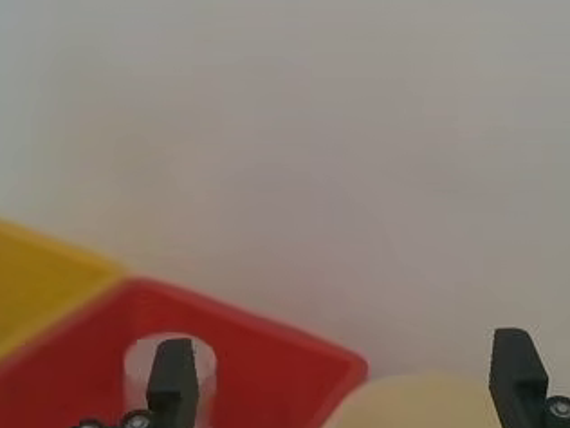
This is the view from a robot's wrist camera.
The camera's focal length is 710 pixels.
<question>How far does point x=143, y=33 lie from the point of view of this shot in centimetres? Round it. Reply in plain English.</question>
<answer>48 cm.</answer>
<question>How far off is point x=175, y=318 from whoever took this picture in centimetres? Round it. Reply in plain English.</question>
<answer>Around 44 cm.</answer>
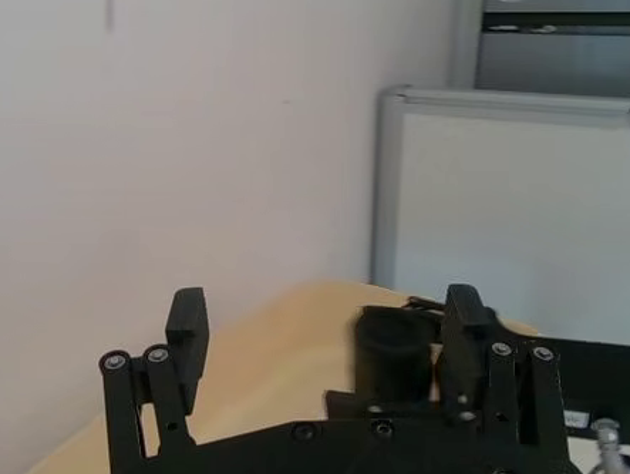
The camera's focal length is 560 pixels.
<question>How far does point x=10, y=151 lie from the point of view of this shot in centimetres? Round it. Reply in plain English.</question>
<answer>35 cm.</answer>
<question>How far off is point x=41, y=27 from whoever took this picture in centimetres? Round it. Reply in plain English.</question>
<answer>Around 34 cm.</answer>
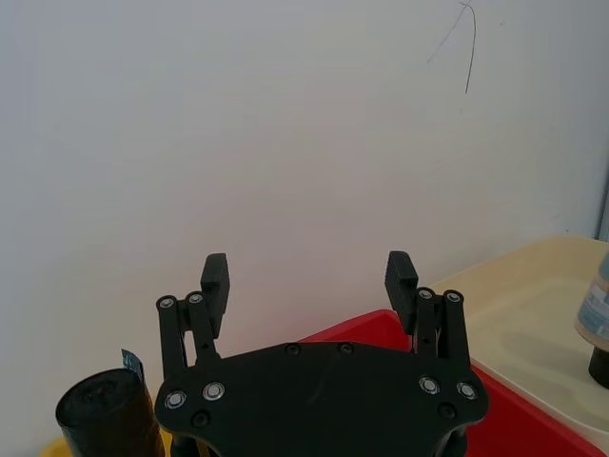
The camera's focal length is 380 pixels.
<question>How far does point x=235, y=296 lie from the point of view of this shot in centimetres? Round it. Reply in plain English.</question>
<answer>42 cm.</answer>
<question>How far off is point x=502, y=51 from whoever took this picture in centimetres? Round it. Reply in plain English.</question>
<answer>Around 51 cm.</answer>
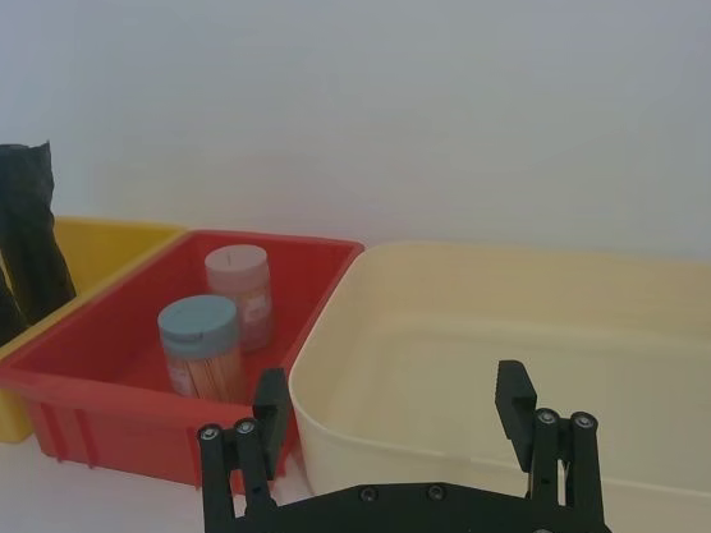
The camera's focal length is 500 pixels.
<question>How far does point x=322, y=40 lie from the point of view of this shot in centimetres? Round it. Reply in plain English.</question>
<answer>46 cm.</answer>
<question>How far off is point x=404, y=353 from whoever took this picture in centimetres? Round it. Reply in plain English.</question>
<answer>Around 43 cm.</answer>
